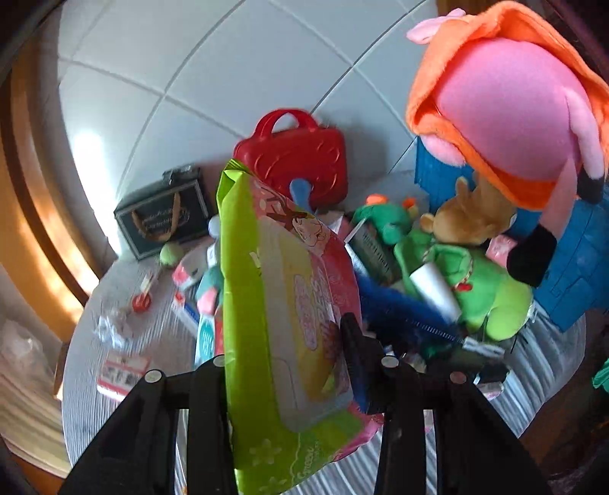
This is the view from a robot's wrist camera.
distance between point (187,194) and point (179,211) (inches) ... 2.2
measured distance point (237,312) to point (317,58) (inches) ... 31.4
point (317,58) z distance from camera (inches) ... 21.2
point (179,211) camera range (inches) ... 22.5
point (326,158) to point (251,154) dist (inches) ... 7.9
point (237,312) z-depth (inches) ... 3.0
viewer distance to point (227,403) (inches) ... 2.5
